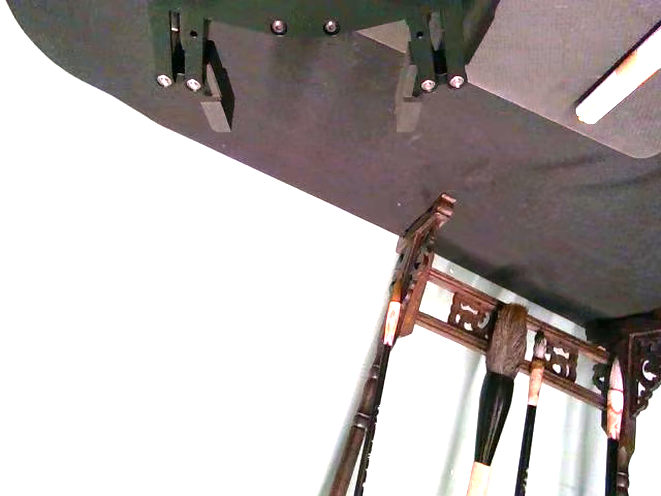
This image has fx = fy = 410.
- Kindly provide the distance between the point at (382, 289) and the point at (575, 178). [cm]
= 20.3
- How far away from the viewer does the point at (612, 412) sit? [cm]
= 36.8
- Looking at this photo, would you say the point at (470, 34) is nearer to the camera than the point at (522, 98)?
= Yep.
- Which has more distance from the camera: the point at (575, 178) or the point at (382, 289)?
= point at (382, 289)
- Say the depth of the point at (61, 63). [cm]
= 39.1
